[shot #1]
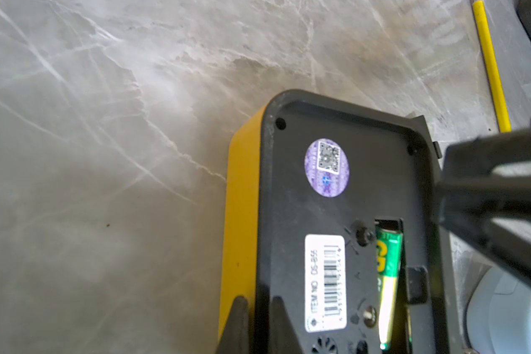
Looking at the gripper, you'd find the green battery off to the right in this shot.
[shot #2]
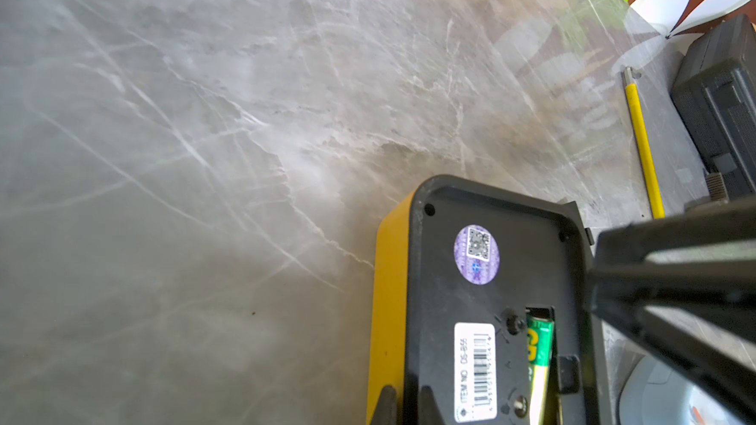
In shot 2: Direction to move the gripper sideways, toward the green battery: right.
